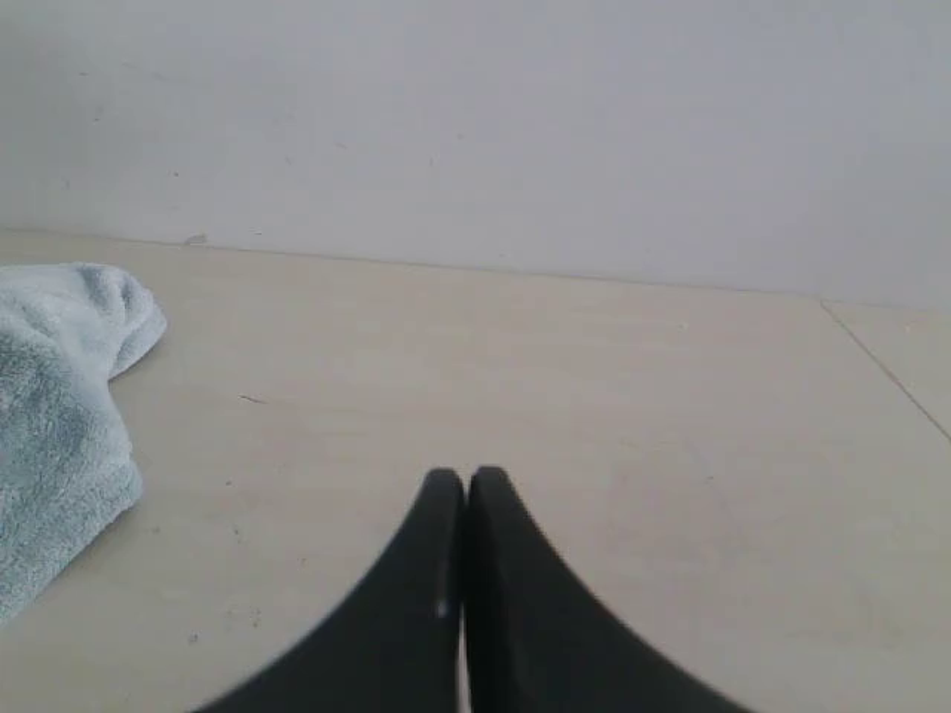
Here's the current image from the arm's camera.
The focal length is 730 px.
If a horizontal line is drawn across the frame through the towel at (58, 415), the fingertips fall below it.
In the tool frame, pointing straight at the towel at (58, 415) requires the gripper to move down.
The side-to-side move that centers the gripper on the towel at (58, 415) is 21.1 cm left.
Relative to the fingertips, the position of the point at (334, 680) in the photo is lower.
